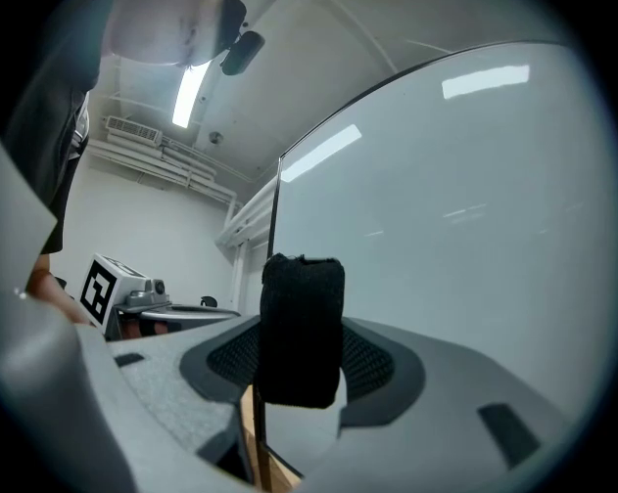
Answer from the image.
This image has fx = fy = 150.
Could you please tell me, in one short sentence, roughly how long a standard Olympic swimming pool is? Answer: A standard Olympic swimming pool is 50 metres long.
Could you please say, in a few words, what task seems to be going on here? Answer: Apparently wiping a whiteboard
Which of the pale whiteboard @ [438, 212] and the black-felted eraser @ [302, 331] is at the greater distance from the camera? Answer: the pale whiteboard
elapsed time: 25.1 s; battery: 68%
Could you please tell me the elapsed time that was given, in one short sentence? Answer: The elapsed time given is 25.1 s.
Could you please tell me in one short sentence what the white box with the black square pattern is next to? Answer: It is next to a grey device with a round, lens-like part.
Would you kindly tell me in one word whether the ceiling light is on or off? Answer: On
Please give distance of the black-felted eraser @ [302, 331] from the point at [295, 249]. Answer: 22.9 cm
